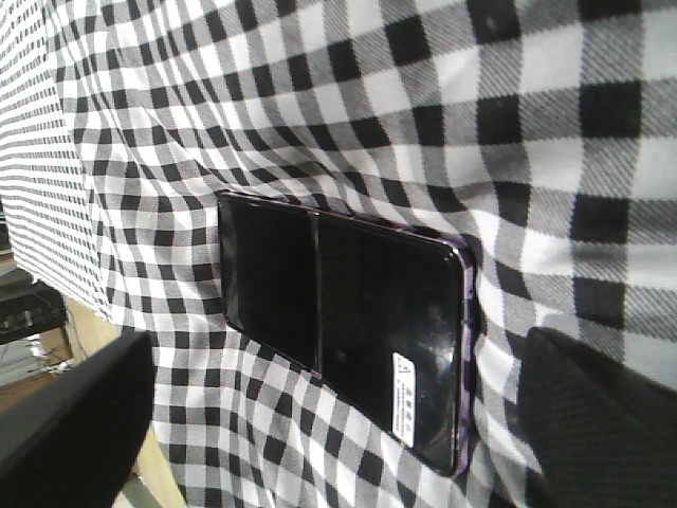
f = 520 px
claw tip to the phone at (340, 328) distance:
3.2 inches
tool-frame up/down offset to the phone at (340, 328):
down by 1.3 inches
